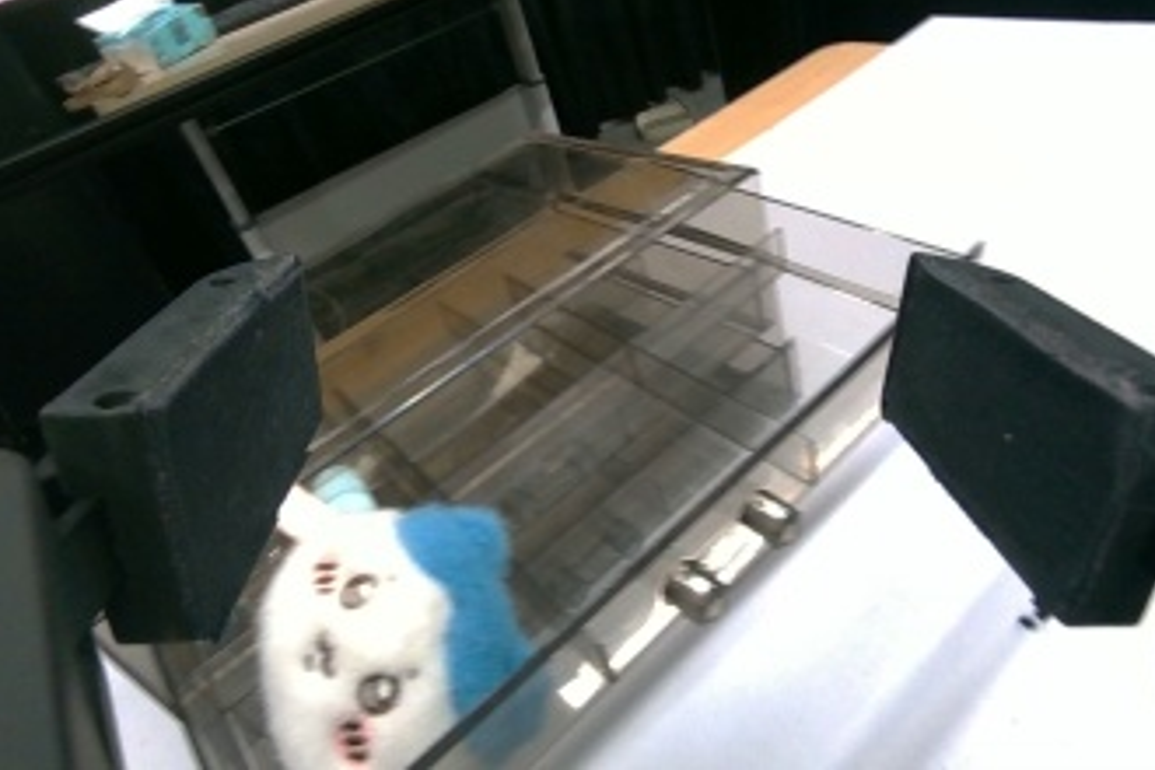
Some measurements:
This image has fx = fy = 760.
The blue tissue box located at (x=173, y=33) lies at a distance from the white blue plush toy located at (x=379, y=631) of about 1183 mm.
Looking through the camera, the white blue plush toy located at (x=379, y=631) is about 154 mm away.
